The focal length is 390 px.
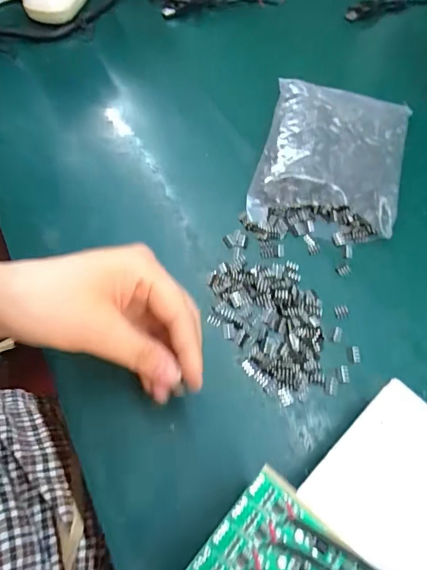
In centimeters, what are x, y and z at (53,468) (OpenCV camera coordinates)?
(-12.2, 13.9, 30.2)

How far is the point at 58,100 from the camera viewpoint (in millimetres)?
387

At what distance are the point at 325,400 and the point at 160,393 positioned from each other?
106 mm

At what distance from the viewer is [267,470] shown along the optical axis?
20.2 centimetres

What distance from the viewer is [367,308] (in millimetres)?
282

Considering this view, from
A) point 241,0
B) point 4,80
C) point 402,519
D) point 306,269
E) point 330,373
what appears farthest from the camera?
point 241,0

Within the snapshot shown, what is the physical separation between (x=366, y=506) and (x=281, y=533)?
4.4cm

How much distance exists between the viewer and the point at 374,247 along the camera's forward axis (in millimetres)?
303

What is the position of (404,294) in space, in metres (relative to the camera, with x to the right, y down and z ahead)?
(0.139, 0.007, 0.284)

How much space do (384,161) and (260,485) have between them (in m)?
0.26

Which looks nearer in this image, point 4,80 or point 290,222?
point 290,222

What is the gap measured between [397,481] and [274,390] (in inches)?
3.23

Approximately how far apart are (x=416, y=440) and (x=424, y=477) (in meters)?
0.02

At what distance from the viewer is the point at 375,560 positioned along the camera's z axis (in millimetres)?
182

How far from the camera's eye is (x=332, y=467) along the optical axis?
0.20 meters

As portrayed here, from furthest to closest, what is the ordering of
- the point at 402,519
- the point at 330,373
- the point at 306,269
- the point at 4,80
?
the point at 4,80
the point at 306,269
the point at 330,373
the point at 402,519

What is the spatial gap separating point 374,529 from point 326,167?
245 mm

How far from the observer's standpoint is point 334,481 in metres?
0.20

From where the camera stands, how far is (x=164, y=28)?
1.500 feet

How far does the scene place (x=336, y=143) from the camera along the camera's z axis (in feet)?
1.04

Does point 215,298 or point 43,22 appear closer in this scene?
point 215,298

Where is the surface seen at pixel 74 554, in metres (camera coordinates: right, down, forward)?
(-0.093, 0.180, 0.267)

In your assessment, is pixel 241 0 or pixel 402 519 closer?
pixel 402 519
